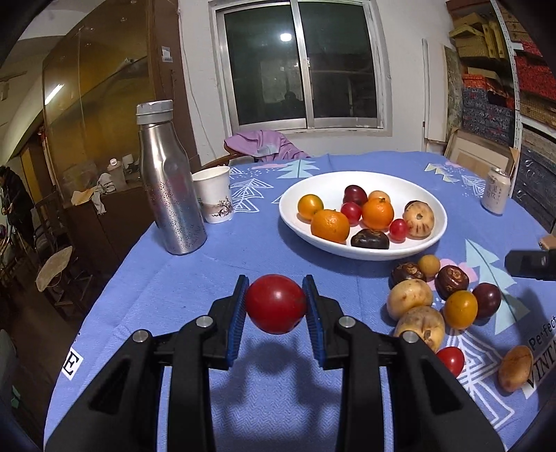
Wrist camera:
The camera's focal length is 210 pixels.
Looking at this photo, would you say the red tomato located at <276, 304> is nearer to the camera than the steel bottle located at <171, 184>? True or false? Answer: true
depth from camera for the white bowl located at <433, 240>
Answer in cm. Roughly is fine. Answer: 19 cm from the camera.
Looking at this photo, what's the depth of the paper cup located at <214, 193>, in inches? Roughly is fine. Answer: 13 in or so.
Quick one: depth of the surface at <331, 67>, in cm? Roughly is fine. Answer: 115 cm.
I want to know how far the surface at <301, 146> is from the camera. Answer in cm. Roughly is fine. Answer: Depth: 137 cm.
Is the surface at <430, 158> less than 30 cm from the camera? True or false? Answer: false
